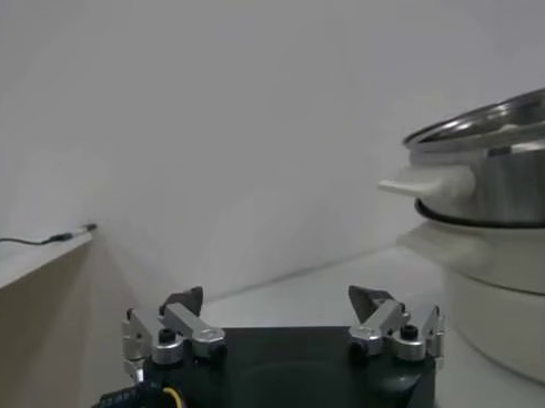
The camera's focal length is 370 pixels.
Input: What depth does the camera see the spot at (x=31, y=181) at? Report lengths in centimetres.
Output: 69.0cm
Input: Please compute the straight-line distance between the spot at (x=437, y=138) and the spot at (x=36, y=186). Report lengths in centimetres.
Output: 70.8cm
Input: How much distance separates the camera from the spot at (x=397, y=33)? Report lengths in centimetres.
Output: 64.8cm
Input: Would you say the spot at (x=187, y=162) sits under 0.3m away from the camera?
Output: no
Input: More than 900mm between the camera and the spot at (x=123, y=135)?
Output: no
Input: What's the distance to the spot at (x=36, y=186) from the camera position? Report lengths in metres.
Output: 0.692m
